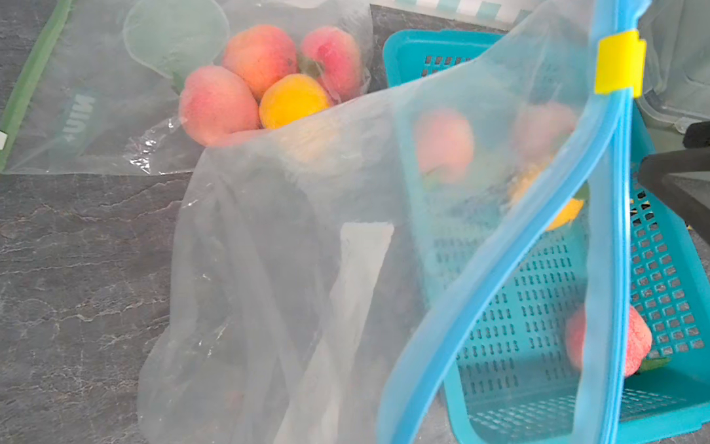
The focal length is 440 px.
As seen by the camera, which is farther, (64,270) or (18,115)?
(18,115)

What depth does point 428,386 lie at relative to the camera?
3.33 inches

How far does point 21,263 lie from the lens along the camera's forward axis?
375 millimetres

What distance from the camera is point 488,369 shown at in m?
0.406

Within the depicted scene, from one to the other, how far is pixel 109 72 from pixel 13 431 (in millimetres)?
307

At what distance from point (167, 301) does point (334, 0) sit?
1.283 feet

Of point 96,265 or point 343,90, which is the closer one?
point 96,265

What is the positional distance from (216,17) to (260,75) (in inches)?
5.18

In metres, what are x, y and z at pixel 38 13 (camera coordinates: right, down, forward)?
(-0.311, -0.192, 0.475)

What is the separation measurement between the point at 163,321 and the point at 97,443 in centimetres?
9.2

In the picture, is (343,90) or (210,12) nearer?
(343,90)

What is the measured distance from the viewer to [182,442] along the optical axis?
337 millimetres

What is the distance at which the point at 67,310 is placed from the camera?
0.366 metres

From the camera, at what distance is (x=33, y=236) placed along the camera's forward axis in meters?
0.385

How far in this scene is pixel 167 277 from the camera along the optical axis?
0.390 metres

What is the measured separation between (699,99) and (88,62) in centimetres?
60.7

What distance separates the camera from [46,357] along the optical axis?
0.350 meters

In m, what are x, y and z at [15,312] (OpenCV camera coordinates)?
(-0.262, 0.067, 0.359)

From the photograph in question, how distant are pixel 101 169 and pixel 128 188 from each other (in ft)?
0.093

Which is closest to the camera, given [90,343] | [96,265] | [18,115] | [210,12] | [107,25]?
[90,343]

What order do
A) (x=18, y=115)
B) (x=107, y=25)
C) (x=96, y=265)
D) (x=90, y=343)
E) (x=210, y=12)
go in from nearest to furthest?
1. (x=90, y=343)
2. (x=96, y=265)
3. (x=18, y=115)
4. (x=107, y=25)
5. (x=210, y=12)

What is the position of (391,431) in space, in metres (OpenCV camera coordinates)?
(0.007, 0.038, 0.084)

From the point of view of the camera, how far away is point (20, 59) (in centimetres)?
45.1
